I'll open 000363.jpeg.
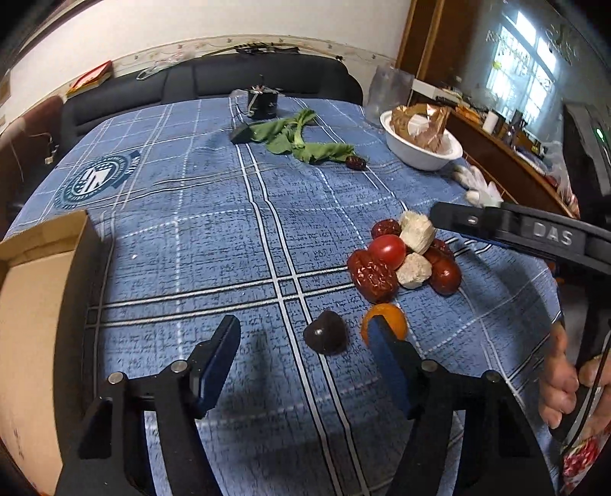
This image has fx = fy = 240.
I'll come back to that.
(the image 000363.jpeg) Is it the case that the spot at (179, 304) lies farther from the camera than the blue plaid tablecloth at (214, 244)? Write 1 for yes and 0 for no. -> 0
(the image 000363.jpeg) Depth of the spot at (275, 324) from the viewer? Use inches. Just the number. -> 5.7
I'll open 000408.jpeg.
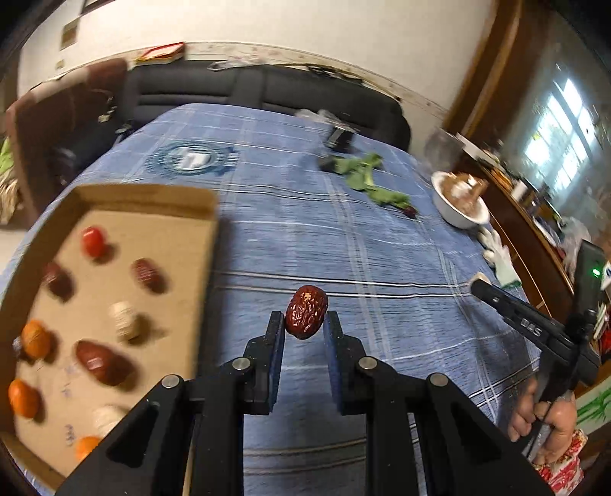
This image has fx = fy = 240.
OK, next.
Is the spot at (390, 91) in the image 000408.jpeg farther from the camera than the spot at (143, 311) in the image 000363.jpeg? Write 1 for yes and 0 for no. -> 1
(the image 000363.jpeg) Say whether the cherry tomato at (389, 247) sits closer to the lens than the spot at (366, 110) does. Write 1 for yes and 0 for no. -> 1
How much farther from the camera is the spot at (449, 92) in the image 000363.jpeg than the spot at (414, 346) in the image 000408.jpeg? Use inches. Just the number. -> 17.7
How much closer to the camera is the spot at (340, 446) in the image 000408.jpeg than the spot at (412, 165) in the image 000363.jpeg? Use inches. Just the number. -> 7.4
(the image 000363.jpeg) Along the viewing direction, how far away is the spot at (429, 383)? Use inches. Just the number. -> 2.5
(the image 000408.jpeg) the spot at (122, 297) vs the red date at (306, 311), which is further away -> spot at (122, 297)
